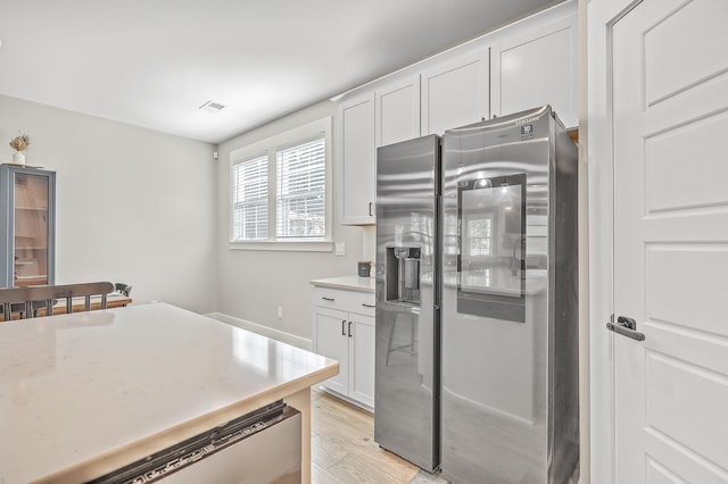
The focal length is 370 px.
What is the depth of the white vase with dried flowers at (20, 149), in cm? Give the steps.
Edge pixels: (21, 133), (14, 164)
Physical size ≈ 31.2 cm
Apparent size = √((21 − 14)² + (164 − 133)²) = 32 px
Distance = focal length × physical size / apparent size = 370 × 31.2 / 32 = 360.8 cm
